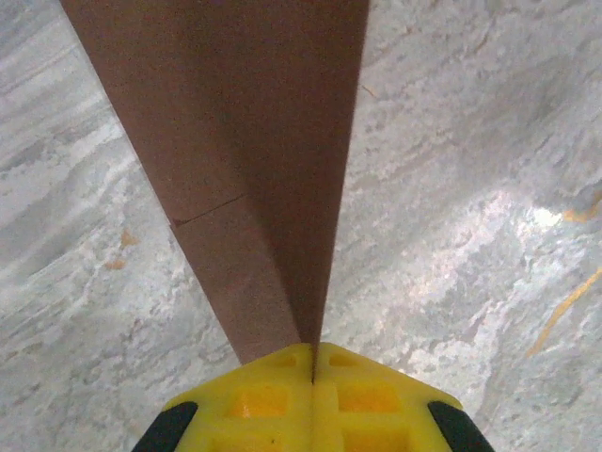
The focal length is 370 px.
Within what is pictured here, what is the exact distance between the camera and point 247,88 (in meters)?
0.095

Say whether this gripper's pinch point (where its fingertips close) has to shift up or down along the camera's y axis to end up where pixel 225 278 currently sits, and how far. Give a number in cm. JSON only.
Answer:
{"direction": "up", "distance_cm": 2.1}

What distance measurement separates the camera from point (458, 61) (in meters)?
0.099

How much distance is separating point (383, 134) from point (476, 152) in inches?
1.06

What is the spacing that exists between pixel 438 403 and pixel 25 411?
0.107 m

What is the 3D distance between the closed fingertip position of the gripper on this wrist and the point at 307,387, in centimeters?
2.5

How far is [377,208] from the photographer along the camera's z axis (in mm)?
101

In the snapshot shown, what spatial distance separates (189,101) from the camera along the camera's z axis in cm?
9.4

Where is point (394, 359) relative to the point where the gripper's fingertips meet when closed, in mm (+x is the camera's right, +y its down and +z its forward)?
(24, 3, 12)

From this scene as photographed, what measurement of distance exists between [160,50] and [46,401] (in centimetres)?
9.8

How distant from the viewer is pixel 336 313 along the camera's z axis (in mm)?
103

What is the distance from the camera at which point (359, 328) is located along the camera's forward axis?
0.340 feet

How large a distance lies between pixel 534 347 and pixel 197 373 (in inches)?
3.86

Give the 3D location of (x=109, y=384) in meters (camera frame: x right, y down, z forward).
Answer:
(-0.054, 0.043, 0.100)

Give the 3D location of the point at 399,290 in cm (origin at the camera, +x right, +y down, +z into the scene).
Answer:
(2.6, 1.8, 10.4)

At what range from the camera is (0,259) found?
95 mm

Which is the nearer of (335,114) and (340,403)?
(340,403)

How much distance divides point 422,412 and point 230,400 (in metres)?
0.034

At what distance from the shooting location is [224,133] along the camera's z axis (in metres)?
0.096

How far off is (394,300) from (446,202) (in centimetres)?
3.1

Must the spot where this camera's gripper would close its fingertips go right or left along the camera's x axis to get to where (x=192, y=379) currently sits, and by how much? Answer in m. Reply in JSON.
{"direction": "left", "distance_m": 0.033}

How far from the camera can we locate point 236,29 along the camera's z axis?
0.093m

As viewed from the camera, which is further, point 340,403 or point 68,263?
point 68,263

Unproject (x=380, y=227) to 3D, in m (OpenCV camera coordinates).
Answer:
(0.021, 0.000, 0.102)

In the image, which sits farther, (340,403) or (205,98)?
(205,98)
